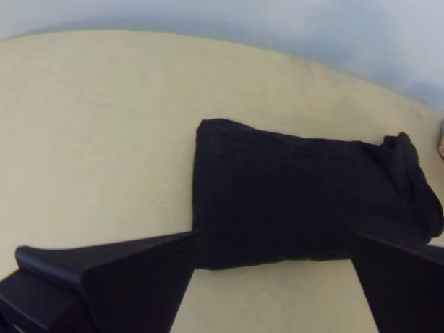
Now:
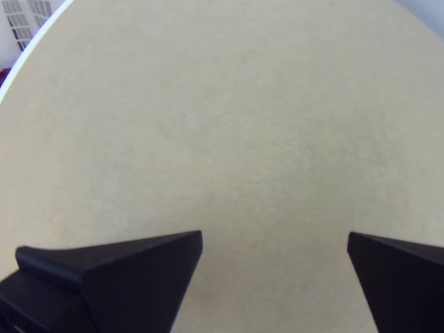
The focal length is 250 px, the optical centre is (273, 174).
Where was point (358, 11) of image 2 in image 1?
[109, 89]
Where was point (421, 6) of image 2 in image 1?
[214, 20]
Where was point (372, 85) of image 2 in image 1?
[111, 188]
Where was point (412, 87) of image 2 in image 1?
[172, 157]
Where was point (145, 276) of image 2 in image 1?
on the gripper
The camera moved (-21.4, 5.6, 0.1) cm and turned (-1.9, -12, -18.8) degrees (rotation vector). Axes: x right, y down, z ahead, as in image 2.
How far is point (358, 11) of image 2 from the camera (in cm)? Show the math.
Same point in image 1: (109, 89)
Lens distortion: too large to triangulate
Depth by eye: about 26.9 cm
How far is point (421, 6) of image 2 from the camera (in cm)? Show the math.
Same point in image 1: (214, 20)
Lens distortion: too large to triangulate
Depth by eye: about 32.5 cm
